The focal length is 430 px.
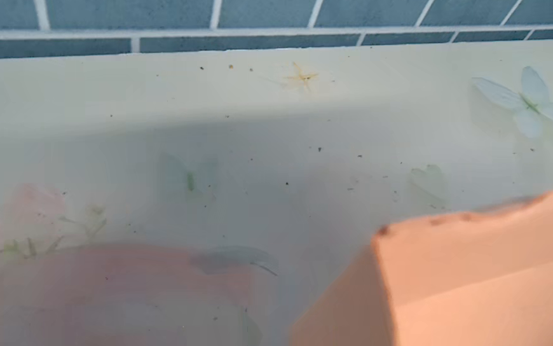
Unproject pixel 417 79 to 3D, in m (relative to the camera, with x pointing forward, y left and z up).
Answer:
(0.433, -0.134, 0.077)

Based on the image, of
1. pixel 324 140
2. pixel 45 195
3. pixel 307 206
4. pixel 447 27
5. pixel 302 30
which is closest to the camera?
pixel 45 195

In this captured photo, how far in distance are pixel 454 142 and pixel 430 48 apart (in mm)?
122

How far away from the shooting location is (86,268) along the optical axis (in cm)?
23.9

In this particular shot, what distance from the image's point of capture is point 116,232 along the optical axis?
25.7 centimetres

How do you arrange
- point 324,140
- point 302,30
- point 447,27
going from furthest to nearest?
point 447,27, point 302,30, point 324,140

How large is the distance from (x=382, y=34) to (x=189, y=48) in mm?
206

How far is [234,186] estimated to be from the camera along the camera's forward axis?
11.82 inches

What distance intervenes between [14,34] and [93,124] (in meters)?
0.086

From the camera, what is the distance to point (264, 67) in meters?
0.381

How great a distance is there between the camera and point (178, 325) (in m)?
0.232

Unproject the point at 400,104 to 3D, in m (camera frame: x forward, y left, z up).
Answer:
(0.403, -0.111, 0.052)

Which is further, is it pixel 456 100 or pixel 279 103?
pixel 456 100

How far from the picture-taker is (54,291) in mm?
226

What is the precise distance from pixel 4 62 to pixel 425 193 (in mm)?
318

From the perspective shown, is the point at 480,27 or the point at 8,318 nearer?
the point at 8,318

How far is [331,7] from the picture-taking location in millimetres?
424

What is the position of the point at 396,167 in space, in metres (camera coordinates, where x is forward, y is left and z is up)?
(0.355, -0.097, 0.000)

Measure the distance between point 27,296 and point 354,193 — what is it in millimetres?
223

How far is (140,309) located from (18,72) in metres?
0.182

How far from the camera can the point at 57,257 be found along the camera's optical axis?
0.782ft

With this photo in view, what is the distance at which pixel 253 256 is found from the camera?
0.272 m

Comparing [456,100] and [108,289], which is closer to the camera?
[108,289]
